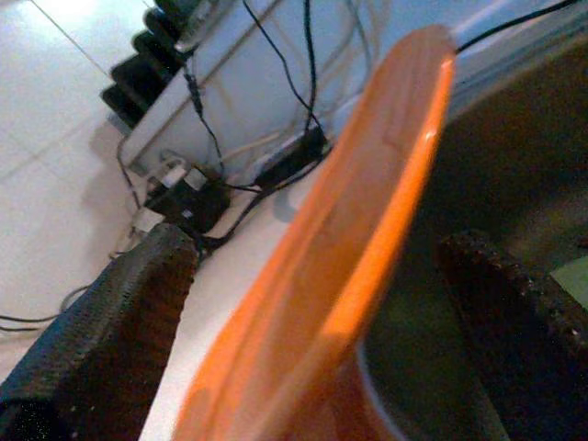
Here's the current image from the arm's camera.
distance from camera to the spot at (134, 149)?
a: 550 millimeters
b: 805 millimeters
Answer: b: 805 millimeters
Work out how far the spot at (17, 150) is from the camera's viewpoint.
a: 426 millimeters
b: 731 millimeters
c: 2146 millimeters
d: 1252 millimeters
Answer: b: 731 millimeters
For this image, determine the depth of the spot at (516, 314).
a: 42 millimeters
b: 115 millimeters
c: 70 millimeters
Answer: c: 70 millimeters
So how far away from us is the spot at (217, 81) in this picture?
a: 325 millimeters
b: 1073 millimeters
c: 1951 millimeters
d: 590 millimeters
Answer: d: 590 millimeters
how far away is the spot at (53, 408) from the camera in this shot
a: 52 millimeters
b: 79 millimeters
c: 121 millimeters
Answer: a: 52 millimeters
